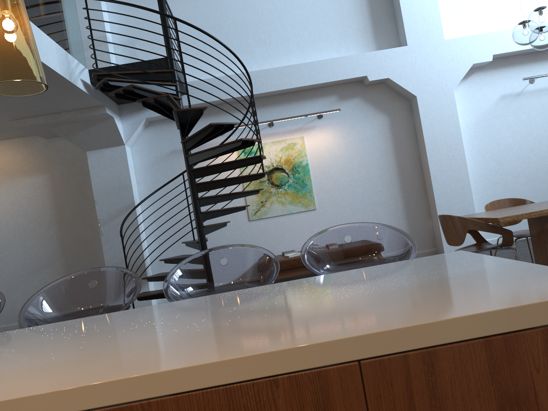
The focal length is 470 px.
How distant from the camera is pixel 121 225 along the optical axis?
6.05m

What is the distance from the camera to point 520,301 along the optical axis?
1015mm

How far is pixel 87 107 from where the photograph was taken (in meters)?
6.54

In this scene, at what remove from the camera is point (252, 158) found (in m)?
5.89

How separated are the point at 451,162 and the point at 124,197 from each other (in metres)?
5.12

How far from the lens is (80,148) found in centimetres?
758

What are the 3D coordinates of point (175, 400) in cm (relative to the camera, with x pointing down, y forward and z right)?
(40, 96, -20)

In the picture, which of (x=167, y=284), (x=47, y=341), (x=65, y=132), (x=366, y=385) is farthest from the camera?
(x=65, y=132)

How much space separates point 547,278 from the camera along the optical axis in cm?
118

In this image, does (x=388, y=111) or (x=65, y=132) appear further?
(x=388, y=111)

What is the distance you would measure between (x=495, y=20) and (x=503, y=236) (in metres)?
5.06

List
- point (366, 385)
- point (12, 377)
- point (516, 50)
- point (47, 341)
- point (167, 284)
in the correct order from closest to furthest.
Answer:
point (366, 385) → point (12, 377) → point (47, 341) → point (167, 284) → point (516, 50)

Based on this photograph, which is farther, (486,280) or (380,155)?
(380,155)

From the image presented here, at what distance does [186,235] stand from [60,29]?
11.3ft

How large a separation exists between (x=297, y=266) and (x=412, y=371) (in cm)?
577

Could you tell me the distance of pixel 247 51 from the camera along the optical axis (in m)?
7.69

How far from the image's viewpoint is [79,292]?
2316 millimetres

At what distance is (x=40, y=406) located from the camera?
96 cm

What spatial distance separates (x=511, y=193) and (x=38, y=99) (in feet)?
23.4

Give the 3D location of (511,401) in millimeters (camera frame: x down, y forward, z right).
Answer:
(406, 986, 494)

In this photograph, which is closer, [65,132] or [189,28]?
[65,132]

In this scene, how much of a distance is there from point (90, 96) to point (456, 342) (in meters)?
5.98

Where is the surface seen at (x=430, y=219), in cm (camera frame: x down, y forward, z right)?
(23, 773, 255)
